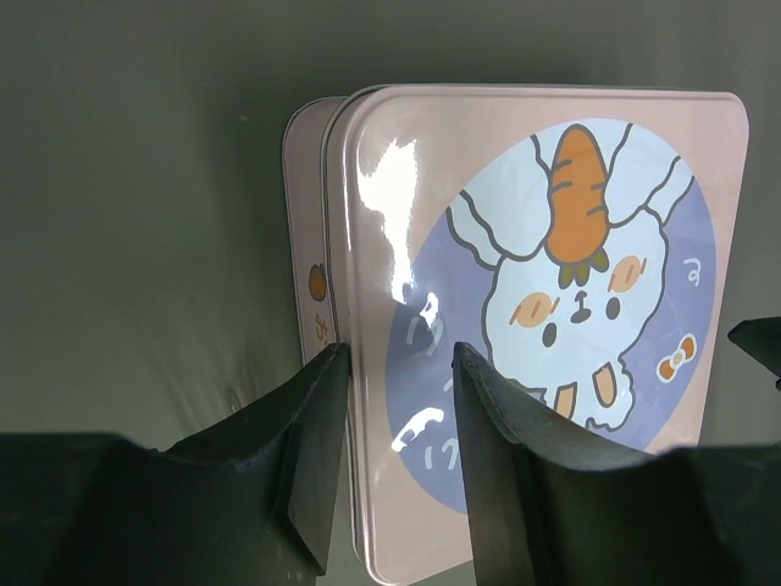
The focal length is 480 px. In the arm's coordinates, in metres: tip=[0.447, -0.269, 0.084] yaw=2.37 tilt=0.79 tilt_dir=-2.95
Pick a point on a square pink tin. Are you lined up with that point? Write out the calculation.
Square pink tin: at (543, 226)
Going straight down, the gripper lands at: (395, 352)
Gap right in the picture: about 0.056 m
Gap up in the picture: about 0.037 m
Picture right, in the arm's axes = (cos(yaw), sin(yaw)) = (cos(2.37), sin(2.37)) = (-0.717, 0.697)
Picture up, in the arm's axes = (-sin(yaw), cos(yaw)) = (-0.697, -0.717)
Move = gap right * picture right + gap up * picture up = 0.056 * (-0.717, 0.697) + 0.037 * (-0.697, -0.717) = (-0.066, 0.013) m
Target = tip + move = (0.447, -0.269) + (-0.066, 0.013) = (0.381, -0.256) m
Length of the move = sqrt((-0.066)^2 + 0.013^2) = 0.067 m
Lined up (within 0.02 m)? 0.067 >= 0.02, so no
